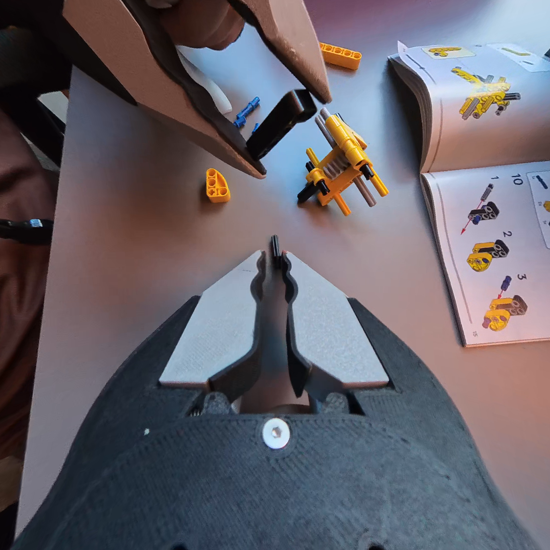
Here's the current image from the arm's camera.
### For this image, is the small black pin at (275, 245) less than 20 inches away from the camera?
yes

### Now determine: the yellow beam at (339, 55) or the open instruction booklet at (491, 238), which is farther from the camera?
the yellow beam

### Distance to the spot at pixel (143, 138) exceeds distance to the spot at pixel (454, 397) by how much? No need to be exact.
2 inches

